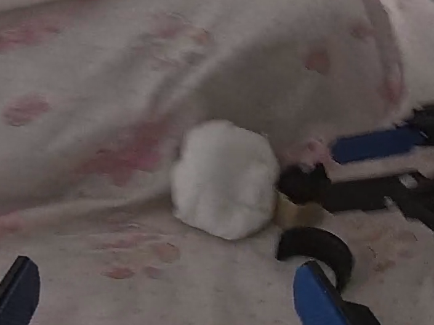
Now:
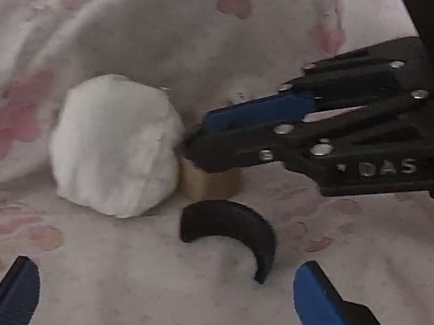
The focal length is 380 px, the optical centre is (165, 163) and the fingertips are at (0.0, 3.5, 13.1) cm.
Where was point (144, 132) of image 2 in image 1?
[252, 169]
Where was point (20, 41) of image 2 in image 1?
[151, 87]
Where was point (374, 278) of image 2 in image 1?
[426, 293]
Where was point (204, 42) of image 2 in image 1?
[294, 95]
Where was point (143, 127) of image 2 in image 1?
[251, 165]
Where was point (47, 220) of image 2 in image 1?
[165, 238]
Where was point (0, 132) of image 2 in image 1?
[125, 162]
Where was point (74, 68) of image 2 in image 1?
[193, 113]
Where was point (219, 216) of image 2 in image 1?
[310, 240]
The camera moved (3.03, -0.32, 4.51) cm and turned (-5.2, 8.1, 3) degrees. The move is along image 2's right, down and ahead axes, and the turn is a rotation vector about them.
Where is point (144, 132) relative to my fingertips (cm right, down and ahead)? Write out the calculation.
In image 1: (252, 169)
Lens distortion: small
Without the rotation = (252, 169) rotated by (5.2, -8.1, -3) degrees = (196, 132)
Shift in x = 196 - 144 = 52 px
Pixels from centre = 196 - 165 = 31 px
Depth = (focal length * move right - pixels from centre * move ahead) / shift = (380 * 3.03 - 31 * 4.51) / 52 = (1151.4 - 139.81) / 52 = 1011.59 / 52 = 19.5 cm
Right of the camera = (x - centre x) * depth / focal length = (144 - 165) * 19.5 / 380 = -1.1 cm
Down from the camera = (y - centre y) * depth / focal length = (132 - 163) * 19.5 / 380 = -1.6 cm
Offset = (right, down, depth) - fingertips = (-1.1, -1.6, 19.5) - (0.0, 3.5, 13.1) = (-1.1, -5.1, 6.4) cm
Would the fingertips close on that exact spot? no
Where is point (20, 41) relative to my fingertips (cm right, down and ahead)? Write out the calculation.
In image 1: (151, 87)
Lens distortion: too large to triangulate
Depth by eye: about 17.8 cm
Right of the camera: about -7.5 cm
Down from the camera: about -6.2 cm
Offset = (right, down, depth) - fingertips = (-7.5, -6.2, 17.8) - (0.0, 3.5, 13.1) = (-7.5, -9.7, 4.7) cm
Would the fingertips close on that exact spot? no
